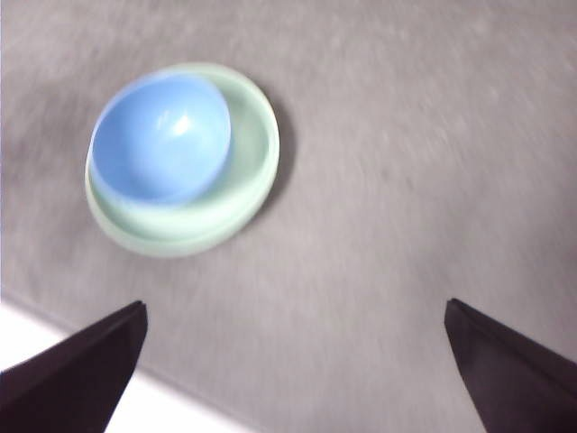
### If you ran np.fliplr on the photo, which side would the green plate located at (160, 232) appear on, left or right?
right

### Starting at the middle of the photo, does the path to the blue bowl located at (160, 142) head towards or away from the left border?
towards

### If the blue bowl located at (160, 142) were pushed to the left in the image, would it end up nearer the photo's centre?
no

